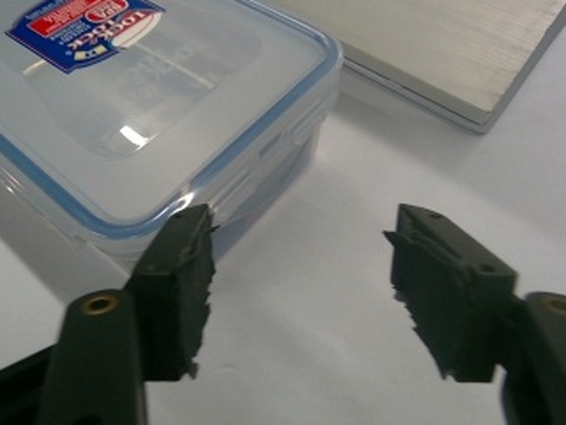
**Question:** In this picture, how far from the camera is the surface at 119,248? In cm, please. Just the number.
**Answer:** 11

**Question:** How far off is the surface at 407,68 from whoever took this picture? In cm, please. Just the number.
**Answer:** 23

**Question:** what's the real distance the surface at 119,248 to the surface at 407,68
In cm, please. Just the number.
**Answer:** 19

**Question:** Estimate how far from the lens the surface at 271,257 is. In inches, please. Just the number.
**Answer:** 7

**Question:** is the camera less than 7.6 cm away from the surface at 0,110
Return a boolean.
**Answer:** False

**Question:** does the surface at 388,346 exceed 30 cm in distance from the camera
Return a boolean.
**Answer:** False

